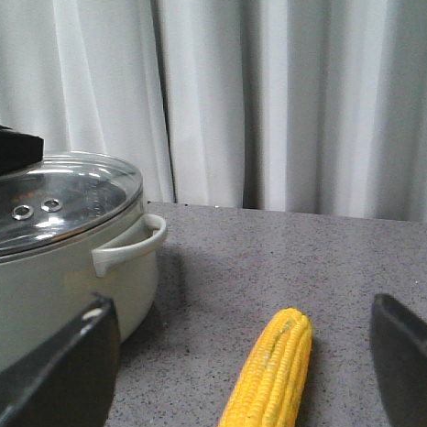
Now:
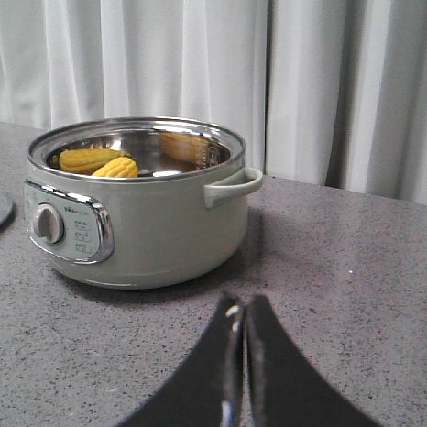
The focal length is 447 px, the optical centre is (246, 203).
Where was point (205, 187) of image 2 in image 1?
[93, 252]
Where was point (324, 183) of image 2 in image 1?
[242, 205]
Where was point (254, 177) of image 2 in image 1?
[157, 226]
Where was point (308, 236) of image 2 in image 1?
[231, 275]
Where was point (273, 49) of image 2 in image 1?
[166, 64]
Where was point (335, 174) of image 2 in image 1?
[253, 192]
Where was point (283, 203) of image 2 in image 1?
[199, 236]
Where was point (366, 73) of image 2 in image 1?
[271, 84]
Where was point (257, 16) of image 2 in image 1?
[142, 29]
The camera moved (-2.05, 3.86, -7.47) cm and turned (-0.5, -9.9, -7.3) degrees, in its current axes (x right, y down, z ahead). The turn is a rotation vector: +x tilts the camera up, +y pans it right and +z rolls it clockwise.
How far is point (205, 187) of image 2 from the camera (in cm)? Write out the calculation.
Same point in image 1: (93, 252)
Lens distortion: small
With the camera's turn undone = (93, 252) rotated by (0.5, 9.9, 7.3) degrees = (171, 232)
Parallax in y = 232 - 187 = 45 px
Pixels from centre = 232 - 203 = 29 px
Depth = (focal length * move down - pixels from centre * move ahead) / parallax = (447 * 3.86 - 29 * (-7.47)) / 45 = (1725.42 - (-216.63)) / 45 = 1942.05 / 45 = 43.2 cm
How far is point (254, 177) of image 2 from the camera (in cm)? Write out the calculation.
Same point in image 1: (157, 226)
Lens distortion: small
With the camera's turn undone = (157, 226) rotated by (0.5, 9.9, 7.3) degrees = (233, 215)
Parallax in y = 215 - 177 = 38 px
Pixels from centre = 215 - 203 = 12 px
Depth = (focal length * move down - pixels from centre * move ahead) / parallax = (447 * 3.86 - 12 * (-7.47)) / 38 = (1725.42 - (-89.64)) / 38 = 1815.06 / 38 = 47.8 cm
